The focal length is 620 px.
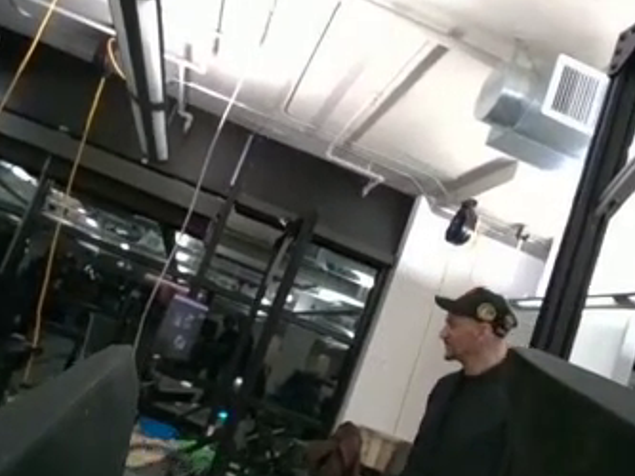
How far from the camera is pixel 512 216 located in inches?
173.46

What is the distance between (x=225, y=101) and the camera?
4.49 m

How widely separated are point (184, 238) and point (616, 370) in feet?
9.80

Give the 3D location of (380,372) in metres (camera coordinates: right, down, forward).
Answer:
(0.430, 0.942, 4.317)

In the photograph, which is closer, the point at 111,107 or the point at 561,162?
the point at 561,162

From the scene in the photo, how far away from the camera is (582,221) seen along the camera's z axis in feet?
2.40

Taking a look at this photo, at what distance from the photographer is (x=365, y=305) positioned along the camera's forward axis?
4.71m

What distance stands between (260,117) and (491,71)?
75.21 inches

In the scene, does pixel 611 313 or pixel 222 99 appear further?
pixel 222 99

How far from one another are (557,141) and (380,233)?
6.776 feet

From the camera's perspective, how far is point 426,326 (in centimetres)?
441.2

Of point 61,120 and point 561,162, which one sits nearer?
point 561,162

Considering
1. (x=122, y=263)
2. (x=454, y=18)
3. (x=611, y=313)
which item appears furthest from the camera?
(x=122, y=263)

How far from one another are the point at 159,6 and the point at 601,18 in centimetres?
172.2

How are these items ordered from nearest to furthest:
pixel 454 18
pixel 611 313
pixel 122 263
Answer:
1. pixel 454 18
2. pixel 611 313
3. pixel 122 263

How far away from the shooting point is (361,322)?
4671 millimetres

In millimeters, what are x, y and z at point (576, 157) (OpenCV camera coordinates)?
(1147, -356, 2859)

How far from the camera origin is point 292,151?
480.7cm

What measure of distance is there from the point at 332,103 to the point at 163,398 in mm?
2224

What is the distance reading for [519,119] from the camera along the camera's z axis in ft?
9.15

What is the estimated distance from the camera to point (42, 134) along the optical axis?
175.47 inches

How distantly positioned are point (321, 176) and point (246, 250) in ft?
2.72

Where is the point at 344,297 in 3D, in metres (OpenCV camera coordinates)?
(0.192, 0.461, 4.712)
